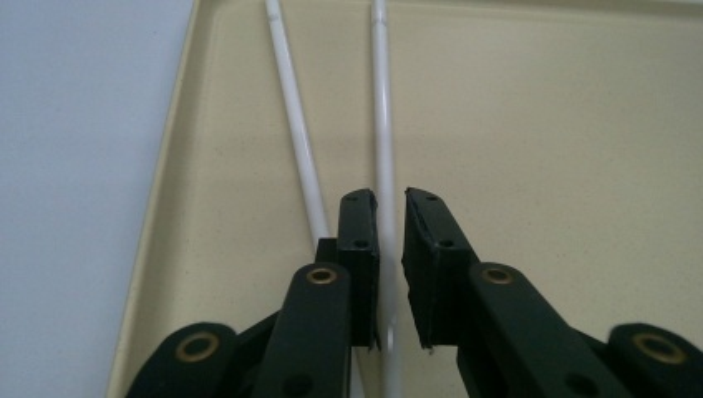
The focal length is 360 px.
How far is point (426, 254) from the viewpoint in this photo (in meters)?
0.077

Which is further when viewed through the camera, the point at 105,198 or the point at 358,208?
the point at 105,198

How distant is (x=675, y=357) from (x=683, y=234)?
0.135 m

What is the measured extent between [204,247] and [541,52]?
0.699ft

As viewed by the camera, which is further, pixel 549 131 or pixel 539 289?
pixel 549 131

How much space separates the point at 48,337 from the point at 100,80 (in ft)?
0.365

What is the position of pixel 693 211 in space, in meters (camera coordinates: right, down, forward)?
(0.151, 0.005, 0.158)

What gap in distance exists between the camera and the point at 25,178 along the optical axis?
127 millimetres

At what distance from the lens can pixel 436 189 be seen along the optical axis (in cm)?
14.5

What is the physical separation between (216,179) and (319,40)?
0.101 m

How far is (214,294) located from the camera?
0.365 feet

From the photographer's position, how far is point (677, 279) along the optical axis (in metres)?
0.136

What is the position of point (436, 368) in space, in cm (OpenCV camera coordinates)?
(2.3, 4.6, 9.7)

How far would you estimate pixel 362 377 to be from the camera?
91 mm

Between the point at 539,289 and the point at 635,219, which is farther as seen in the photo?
the point at 635,219

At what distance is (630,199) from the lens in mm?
157

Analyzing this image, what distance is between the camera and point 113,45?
6.78 inches

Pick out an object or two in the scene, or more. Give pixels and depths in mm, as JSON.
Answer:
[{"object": "tray", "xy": [538, 166], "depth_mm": 161}]
